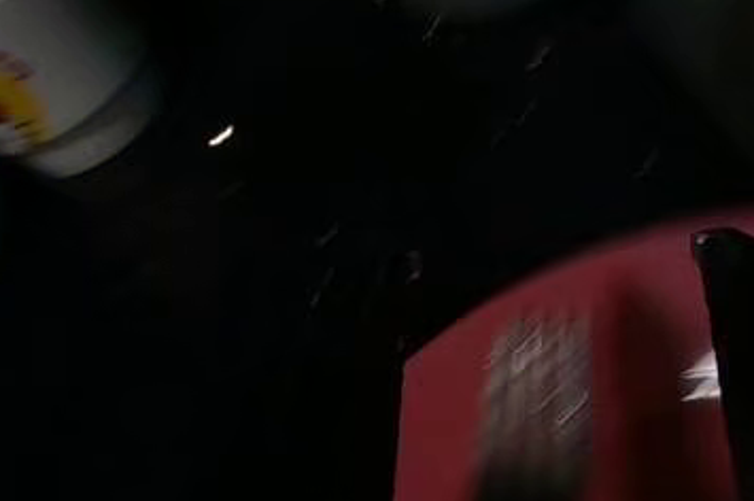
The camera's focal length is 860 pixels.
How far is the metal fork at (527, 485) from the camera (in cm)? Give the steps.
Real span ≈ 2.1 cm
Edges: (479, 481), (580, 491)
Span in pixels = √((580 - 479)² + (491 - 481)²) = 101 px
Depth = focal length · real span / span in pixels = 860 · 2.1 / 101 = 17.9 cm
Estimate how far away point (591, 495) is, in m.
0.169
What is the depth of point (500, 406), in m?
0.187
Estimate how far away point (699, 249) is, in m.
0.105
